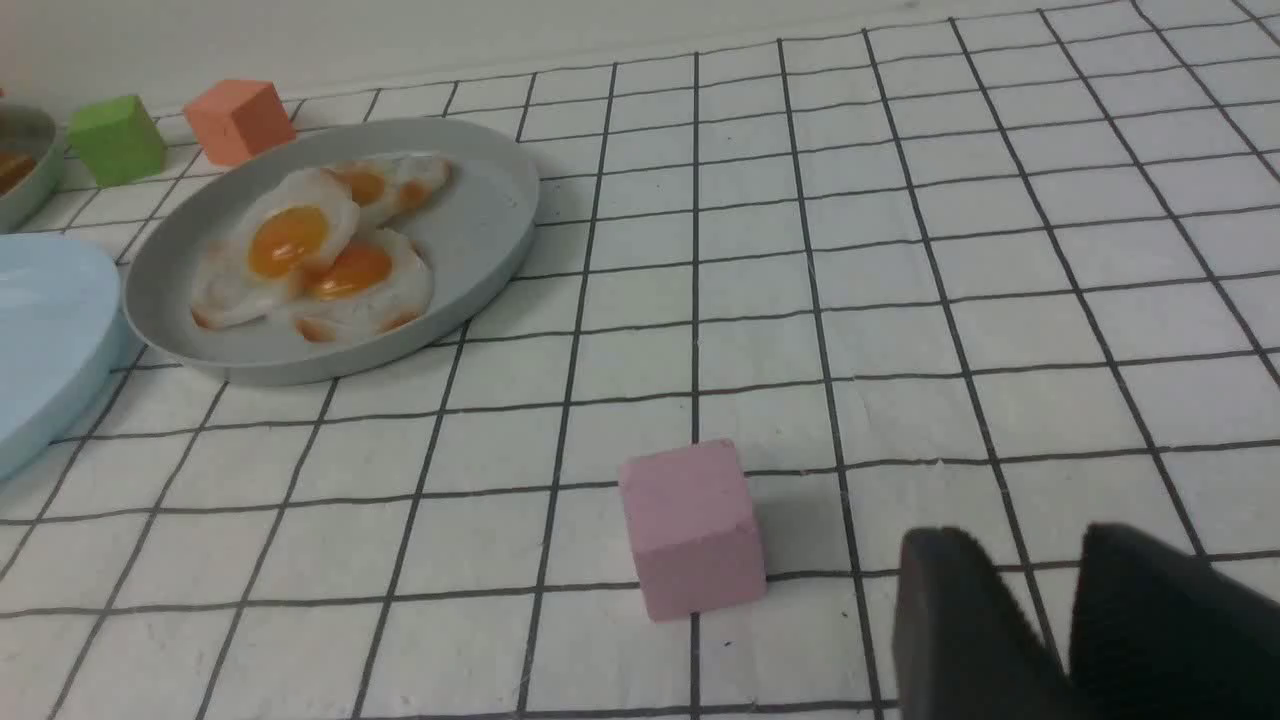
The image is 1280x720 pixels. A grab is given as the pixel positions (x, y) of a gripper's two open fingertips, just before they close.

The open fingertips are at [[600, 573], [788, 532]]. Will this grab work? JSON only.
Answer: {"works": true}

